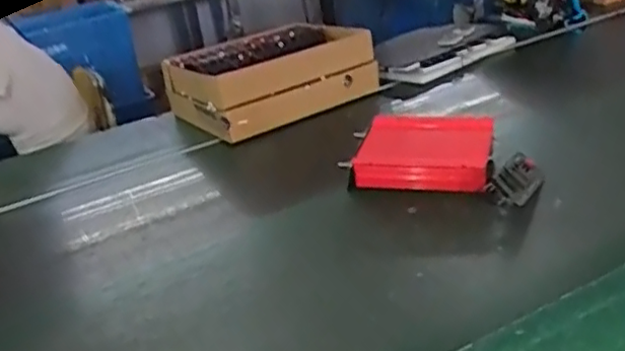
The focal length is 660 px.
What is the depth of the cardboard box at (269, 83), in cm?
140.0
